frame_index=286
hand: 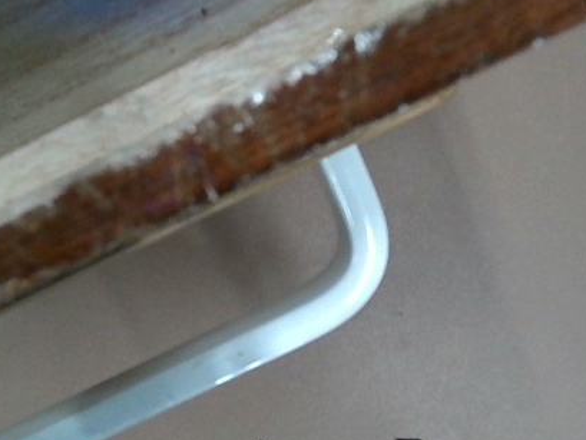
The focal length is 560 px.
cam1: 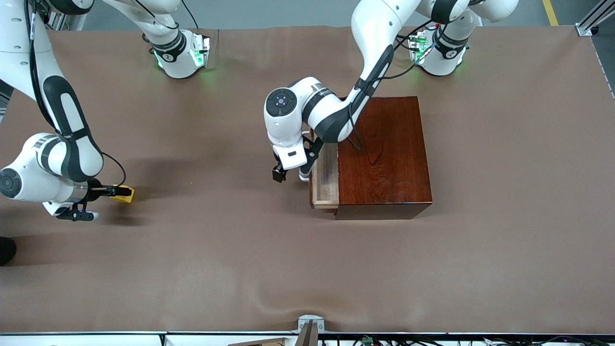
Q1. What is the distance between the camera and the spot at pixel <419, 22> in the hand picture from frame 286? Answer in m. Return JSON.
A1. {"value_m": 0.087}

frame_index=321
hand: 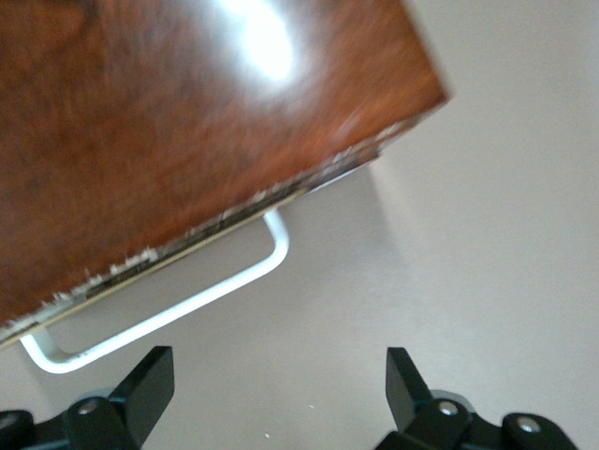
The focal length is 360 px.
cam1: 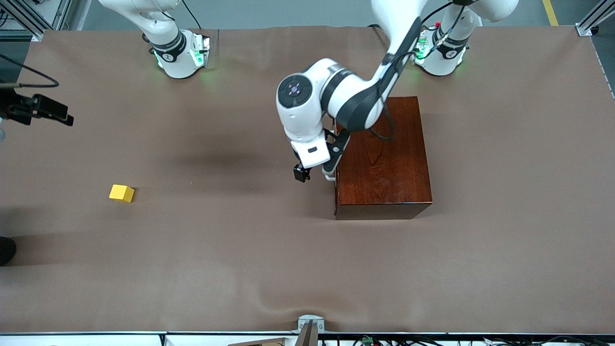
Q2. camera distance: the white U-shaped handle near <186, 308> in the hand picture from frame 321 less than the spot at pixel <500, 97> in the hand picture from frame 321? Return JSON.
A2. {"value": true}

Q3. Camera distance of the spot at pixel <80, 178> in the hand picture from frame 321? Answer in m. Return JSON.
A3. {"value_m": 0.148}

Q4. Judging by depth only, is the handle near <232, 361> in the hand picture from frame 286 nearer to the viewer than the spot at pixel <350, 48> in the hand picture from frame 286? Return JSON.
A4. {"value": false}

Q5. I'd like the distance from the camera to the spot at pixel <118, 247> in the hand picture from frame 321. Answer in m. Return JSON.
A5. {"value_m": 0.150}

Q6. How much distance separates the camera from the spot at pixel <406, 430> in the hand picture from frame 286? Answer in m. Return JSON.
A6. {"value_m": 0.267}

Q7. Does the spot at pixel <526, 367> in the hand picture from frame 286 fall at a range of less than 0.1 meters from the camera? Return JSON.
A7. {"value": false}

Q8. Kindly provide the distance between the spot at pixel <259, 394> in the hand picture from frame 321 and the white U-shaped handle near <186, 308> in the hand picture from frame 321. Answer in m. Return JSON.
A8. {"value_m": 0.208}

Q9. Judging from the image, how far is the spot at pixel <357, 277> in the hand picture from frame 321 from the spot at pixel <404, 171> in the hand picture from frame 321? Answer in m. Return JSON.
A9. {"value_m": 0.115}

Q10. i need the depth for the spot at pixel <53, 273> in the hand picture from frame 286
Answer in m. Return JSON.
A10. {"value_m": 0.087}

